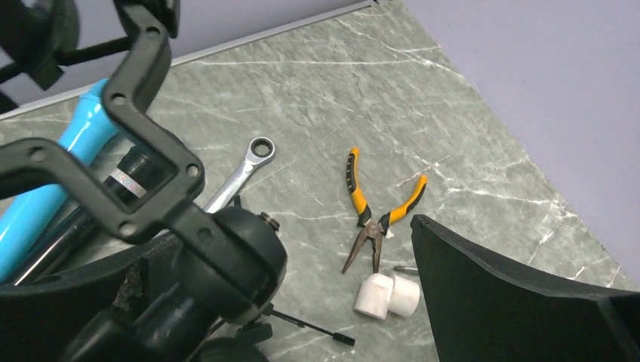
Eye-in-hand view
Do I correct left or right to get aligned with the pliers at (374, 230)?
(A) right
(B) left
(A)
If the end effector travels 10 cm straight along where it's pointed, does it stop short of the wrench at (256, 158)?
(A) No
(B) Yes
(B)
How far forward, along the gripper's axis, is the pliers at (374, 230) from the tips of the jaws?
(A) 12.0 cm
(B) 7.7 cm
(A)
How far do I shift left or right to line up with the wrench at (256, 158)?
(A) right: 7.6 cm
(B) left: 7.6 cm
(B)
